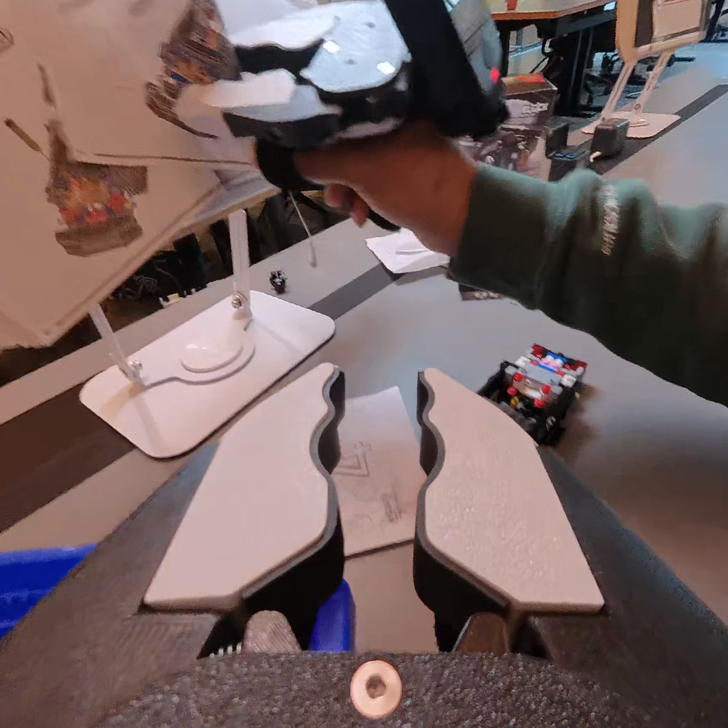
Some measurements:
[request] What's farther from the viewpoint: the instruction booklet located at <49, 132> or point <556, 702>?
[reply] instruction booklet located at <49, 132>
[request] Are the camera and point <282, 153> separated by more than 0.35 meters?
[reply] No.
